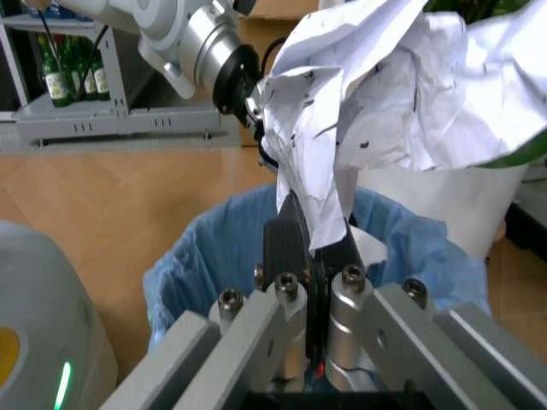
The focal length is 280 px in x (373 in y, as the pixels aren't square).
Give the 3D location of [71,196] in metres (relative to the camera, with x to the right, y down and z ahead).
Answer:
(-0.670, -0.029, 0.918)

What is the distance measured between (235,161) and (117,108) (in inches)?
21.88

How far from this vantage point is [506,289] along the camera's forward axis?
2.203 ft

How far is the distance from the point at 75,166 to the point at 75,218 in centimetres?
30.2

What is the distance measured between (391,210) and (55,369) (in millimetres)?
378

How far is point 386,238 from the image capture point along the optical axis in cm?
28.8

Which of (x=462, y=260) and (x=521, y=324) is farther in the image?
(x=521, y=324)

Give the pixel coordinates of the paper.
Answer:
(385,102)

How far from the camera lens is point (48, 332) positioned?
300 mm

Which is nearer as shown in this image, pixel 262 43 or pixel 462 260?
pixel 462 260

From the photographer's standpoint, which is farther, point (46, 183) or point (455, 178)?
point (46, 183)

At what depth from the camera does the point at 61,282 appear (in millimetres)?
356

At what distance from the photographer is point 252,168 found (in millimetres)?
1047

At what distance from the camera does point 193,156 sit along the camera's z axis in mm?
1115

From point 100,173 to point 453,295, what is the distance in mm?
1135

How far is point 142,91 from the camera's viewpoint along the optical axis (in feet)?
4.499

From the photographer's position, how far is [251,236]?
12.35 inches

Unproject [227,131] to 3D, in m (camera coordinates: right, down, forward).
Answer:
(-0.199, -0.266, 1.283)
